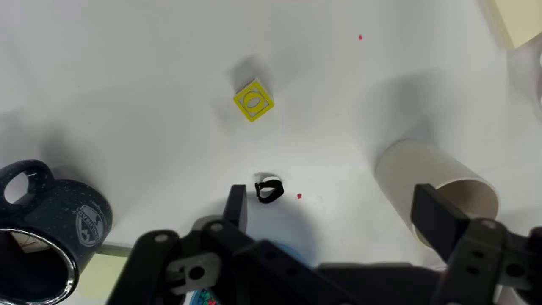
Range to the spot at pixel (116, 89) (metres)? Roughly 0.321 m.
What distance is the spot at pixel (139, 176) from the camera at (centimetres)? The camera is 36.4 cm from the spot at pixel (139, 176).
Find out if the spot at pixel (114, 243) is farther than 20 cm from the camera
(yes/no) yes
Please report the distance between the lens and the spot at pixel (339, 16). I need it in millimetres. About 300 mm from the camera.
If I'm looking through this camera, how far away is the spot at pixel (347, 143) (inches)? 14.1 in from the camera.
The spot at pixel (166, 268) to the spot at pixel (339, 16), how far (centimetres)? Straight line: 28.3 cm.
